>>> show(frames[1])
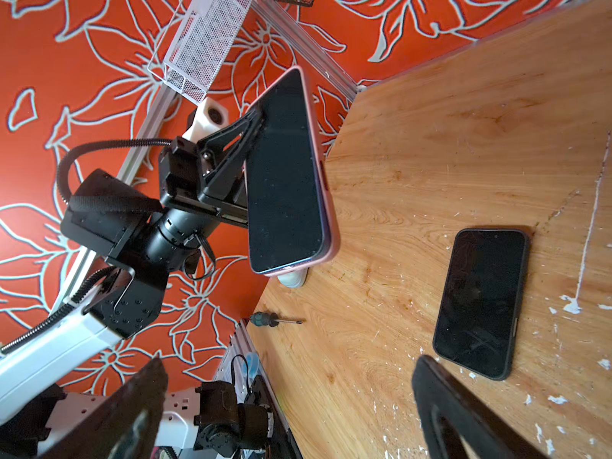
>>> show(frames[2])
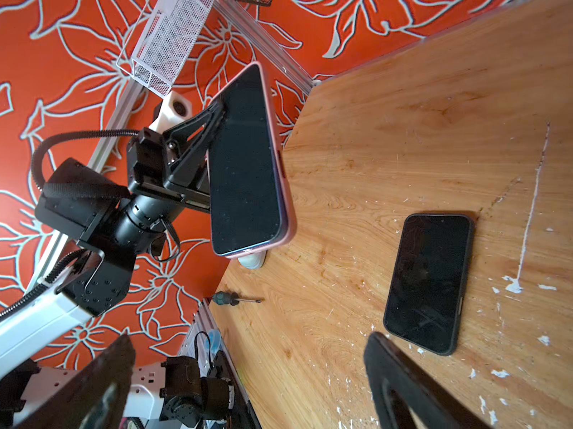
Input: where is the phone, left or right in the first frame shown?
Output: right
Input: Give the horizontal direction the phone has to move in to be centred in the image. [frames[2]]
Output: left
